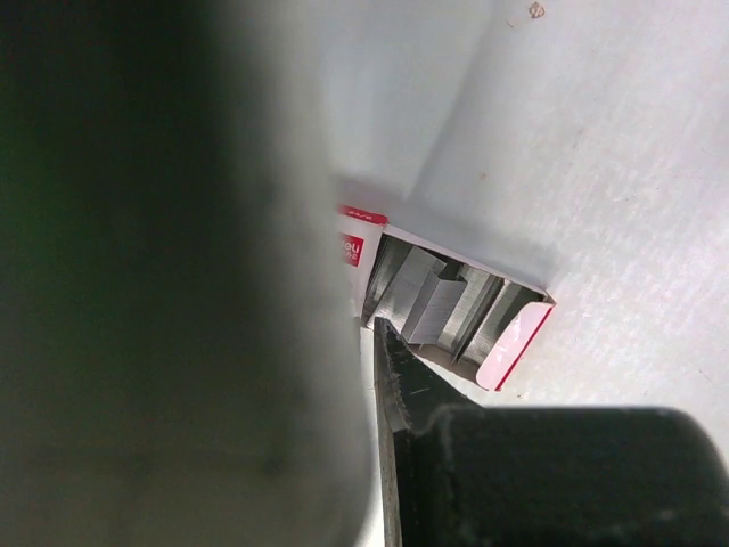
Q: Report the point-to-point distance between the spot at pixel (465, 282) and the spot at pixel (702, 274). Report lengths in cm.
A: 6.9 centimetres.
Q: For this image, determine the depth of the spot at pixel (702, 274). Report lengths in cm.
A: 13.0 centimetres.
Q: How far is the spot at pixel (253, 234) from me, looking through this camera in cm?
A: 13.9 centimetres.
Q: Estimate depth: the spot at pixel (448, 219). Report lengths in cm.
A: 14.6 centimetres.
